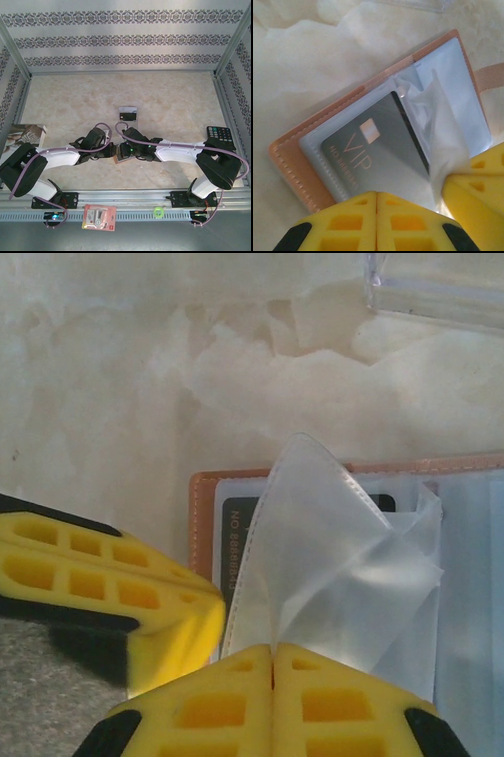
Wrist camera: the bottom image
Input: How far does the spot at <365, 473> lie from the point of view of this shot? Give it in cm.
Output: Approximately 12.8cm.
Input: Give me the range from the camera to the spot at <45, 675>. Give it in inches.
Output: 3.0in or so.
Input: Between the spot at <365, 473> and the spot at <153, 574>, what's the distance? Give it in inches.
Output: Around 2.7in, point to point.
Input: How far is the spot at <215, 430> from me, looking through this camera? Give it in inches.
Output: About 6.1in from the camera.
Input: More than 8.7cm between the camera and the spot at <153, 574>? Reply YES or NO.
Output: YES
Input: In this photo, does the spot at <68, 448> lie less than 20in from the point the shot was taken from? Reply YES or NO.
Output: YES
